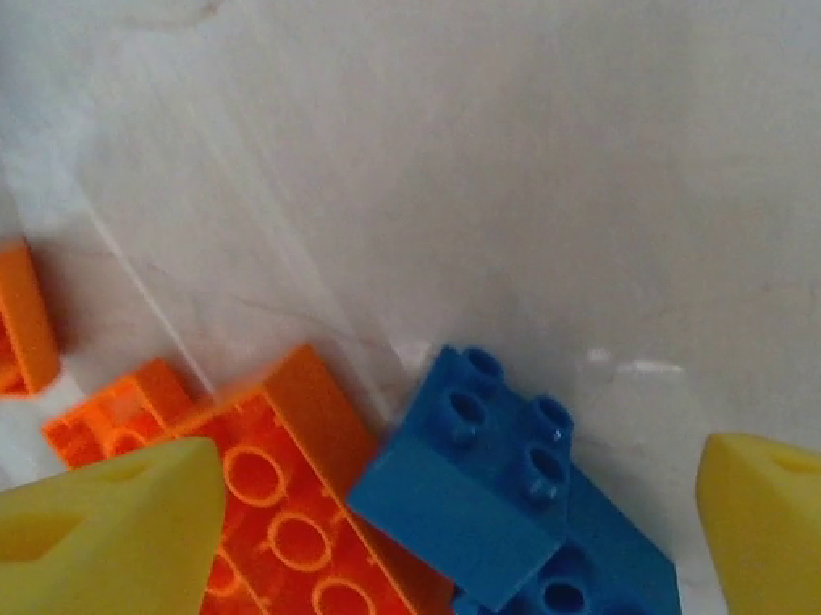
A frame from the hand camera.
To reach the blue brick at 480,478 starting at the orange brick at 286,486, which would be the wrong way to move in the image, right or left?
1. left
2. right
Answer: 1
From the camera's view, does putting your hand on the left side of the blue brick at 480,478 and pushing move the blue brick at 480,478 toward the orange brick at 286,486?
1. yes
2. no
Answer: 2
